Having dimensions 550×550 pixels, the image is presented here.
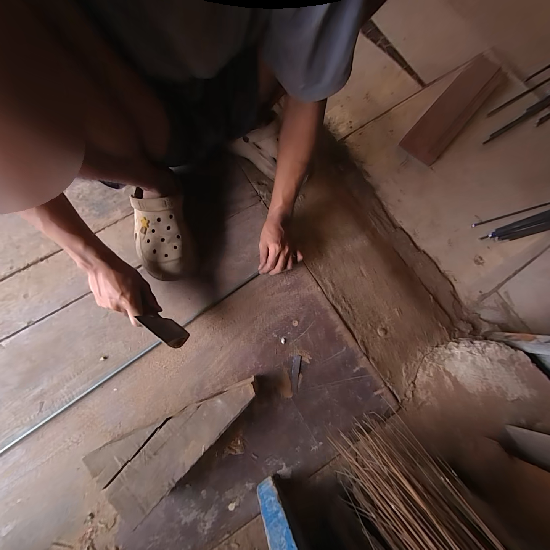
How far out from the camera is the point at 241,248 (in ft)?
1.800

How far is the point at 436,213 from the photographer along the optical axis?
802mm

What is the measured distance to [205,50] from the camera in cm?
26.9

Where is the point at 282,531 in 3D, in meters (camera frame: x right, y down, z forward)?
(0.010, 0.341, 0.315)

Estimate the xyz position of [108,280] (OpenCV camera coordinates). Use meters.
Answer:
(-0.280, 0.009, 0.398)

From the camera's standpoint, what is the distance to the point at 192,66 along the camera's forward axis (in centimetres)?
28.6

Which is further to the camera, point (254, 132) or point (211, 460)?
point (254, 132)

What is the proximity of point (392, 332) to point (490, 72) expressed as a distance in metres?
1.036

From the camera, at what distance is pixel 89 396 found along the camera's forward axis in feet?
1.559

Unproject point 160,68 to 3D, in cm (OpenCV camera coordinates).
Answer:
(-13.7, -24.5, 28.2)

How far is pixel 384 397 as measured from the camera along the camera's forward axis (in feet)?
1.570

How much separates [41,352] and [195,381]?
0.331m

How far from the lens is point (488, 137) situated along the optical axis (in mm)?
830

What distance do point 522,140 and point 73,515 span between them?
171.2cm

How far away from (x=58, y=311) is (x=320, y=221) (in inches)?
24.78

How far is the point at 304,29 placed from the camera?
0.897 feet

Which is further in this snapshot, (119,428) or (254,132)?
(254,132)

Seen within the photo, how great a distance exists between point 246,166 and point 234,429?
23.35 inches

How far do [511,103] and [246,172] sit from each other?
3.469 ft

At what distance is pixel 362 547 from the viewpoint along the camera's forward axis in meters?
0.349
